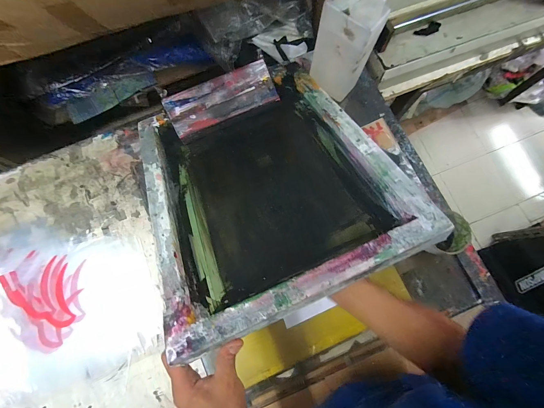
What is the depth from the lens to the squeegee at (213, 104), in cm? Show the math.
Edge pixels: (169, 120), (271, 79)
Physical span across the view ≈ 22.1 cm
Span in pixels = √((271 - 169)² + (120 - 79)²) = 110 px
Focal length ≈ 260 px
Depth = focal length · physical span / span in pixels = 260 · 22.1 / 110 = 52.2 cm
